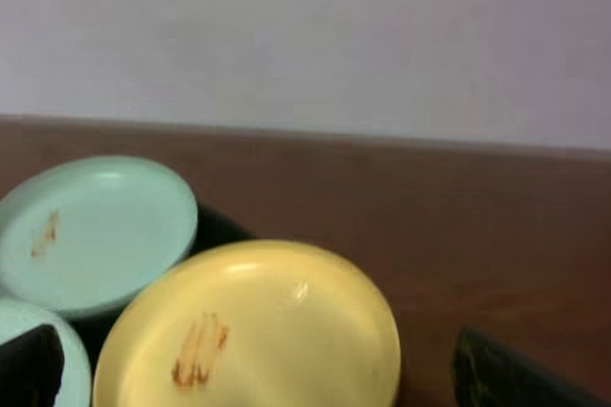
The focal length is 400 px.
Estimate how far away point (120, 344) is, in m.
0.262
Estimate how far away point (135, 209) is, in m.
0.416
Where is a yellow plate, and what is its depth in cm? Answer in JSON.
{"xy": [250, 351], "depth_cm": 27.6}
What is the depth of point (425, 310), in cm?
33.1
